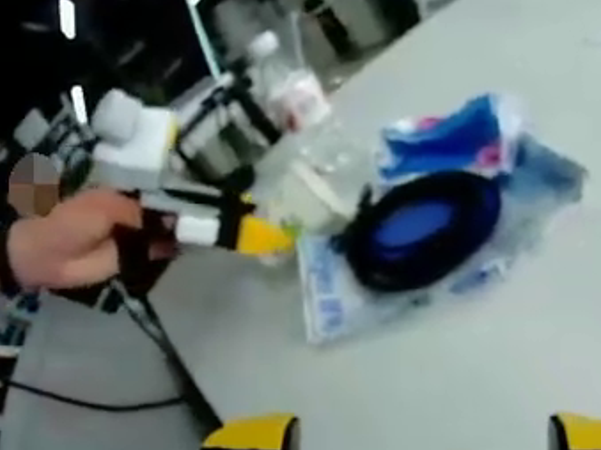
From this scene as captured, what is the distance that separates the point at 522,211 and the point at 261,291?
0.774 feet

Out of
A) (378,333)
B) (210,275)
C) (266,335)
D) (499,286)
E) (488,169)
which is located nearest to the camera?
(499,286)

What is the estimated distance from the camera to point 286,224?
1.021 ft

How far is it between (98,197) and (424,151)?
0.895 feet

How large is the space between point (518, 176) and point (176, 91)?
0.68 metres

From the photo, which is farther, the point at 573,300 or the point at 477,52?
the point at 477,52

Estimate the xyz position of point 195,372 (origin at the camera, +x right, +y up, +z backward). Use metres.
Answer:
(-0.105, -0.133, -0.328)

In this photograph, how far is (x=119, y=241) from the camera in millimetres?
298

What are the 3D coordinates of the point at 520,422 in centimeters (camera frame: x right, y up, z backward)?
(9.6, -9.2, -13.4)

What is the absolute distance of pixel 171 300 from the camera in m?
0.48

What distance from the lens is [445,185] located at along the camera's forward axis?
0.859 feet

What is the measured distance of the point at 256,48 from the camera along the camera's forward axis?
36.3cm

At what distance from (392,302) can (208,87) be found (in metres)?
0.49

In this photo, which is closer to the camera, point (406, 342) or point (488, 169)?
point (406, 342)

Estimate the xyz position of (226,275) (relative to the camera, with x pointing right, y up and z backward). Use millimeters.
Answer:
(-85, -54, -417)

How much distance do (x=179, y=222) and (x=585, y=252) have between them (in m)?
0.27

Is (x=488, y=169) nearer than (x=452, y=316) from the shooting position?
No

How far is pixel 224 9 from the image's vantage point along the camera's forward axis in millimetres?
4246

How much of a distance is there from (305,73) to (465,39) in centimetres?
33.4

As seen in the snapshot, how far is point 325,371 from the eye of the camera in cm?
23.4

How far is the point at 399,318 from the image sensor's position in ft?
0.74

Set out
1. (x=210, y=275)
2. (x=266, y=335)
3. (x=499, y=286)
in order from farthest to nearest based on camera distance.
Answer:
(x=210, y=275)
(x=266, y=335)
(x=499, y=286)

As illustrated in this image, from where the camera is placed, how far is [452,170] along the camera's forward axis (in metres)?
0.27
